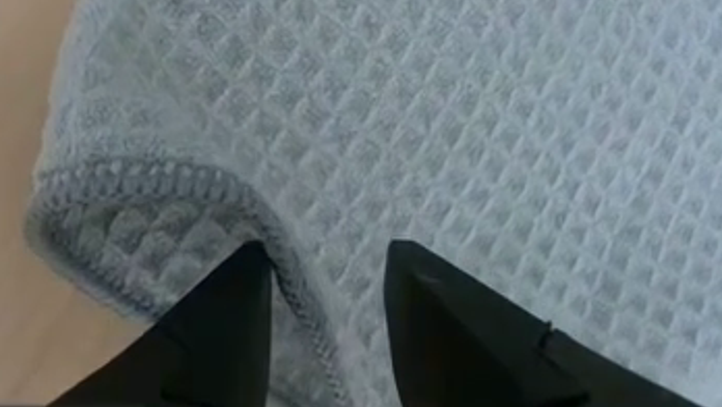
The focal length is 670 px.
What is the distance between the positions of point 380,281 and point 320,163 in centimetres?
2.7

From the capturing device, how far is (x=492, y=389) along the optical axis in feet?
0.227

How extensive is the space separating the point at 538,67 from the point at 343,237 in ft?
0.195

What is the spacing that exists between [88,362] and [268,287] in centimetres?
5.1

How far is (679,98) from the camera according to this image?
0.171 m

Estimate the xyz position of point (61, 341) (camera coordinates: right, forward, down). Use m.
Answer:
(-0.054, 0.116, 0.025)

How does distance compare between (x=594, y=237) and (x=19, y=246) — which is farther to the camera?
(x=594, y=237)

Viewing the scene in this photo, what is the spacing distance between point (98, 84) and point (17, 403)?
5.9cm

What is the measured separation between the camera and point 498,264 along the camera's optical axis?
0.498ft

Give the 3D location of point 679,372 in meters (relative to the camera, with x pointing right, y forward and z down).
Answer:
(0.075, 0.176, 0.040)

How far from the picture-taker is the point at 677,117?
0.171 metres

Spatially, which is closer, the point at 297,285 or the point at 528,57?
the point at 297,285

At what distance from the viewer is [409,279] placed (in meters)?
0.089

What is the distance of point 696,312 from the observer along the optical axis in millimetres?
177

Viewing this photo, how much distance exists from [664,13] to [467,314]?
12.2cm

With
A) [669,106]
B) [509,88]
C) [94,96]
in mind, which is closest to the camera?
[94,96]

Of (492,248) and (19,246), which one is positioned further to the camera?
(492,248)

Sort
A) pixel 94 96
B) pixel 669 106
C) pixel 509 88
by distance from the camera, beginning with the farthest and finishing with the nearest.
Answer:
pixel 669 106 → pixel 509 88 → pixel 94 96

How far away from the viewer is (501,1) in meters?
0.147

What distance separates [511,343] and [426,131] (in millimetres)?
74

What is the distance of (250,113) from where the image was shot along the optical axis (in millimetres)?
120

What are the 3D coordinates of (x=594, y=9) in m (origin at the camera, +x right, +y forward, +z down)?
(0.052, 0.159, -0.045)

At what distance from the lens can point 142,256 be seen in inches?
4.52
